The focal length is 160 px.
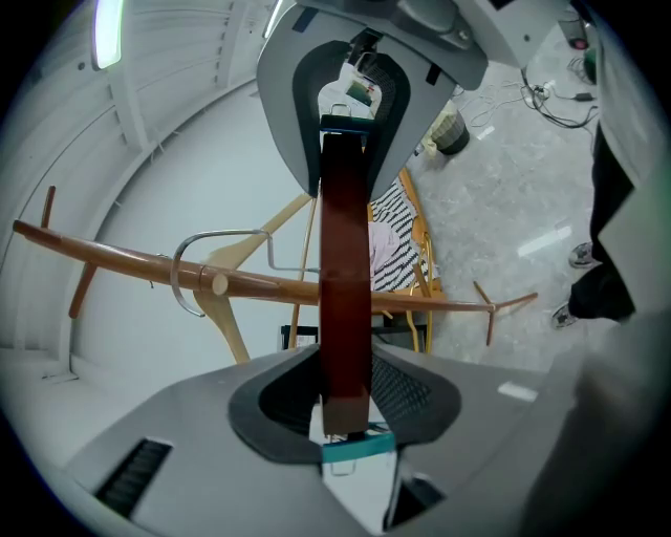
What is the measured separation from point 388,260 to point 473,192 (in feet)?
2.69

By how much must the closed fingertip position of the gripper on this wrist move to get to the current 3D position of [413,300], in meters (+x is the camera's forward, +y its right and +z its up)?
(0.180, 0.141, -0.011)

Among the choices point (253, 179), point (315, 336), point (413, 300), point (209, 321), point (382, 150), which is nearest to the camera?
point (382, 150)

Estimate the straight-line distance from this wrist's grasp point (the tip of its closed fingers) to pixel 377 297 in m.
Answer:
0.15

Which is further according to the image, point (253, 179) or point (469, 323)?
point (253, 179)

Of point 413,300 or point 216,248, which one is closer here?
point 413,300

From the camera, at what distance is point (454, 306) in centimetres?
37.0

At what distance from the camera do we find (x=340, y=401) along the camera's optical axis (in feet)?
0.27

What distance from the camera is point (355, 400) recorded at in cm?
8.2

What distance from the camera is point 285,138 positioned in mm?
71

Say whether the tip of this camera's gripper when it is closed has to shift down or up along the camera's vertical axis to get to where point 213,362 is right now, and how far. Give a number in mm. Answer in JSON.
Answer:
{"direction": "down", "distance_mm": 546}

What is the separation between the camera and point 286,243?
4.034 ft

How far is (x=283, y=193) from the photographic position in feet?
4.52

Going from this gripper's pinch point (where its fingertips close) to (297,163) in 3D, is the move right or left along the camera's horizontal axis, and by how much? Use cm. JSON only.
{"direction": "left", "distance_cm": 3.2}

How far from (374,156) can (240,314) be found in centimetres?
113.7

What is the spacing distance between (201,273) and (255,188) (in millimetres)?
1474

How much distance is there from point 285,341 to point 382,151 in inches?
30.96

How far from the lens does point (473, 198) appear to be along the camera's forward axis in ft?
2.87

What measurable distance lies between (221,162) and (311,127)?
1.88 meters

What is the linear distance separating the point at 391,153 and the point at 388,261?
107.0 cm

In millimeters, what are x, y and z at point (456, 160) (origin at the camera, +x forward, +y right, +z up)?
(974, 980, 882)

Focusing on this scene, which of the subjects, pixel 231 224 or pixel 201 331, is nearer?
pixel 201 331

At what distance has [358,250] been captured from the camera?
9.8 cm

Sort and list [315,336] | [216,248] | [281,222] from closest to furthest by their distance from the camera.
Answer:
[281,222] → [315,336] → [216,248]

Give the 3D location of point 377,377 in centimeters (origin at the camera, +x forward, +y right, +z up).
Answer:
(8.1, 2.4, -6.4)

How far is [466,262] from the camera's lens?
0.90 m

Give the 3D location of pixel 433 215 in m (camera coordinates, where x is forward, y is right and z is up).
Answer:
(1.159, 0.792, 0.432)
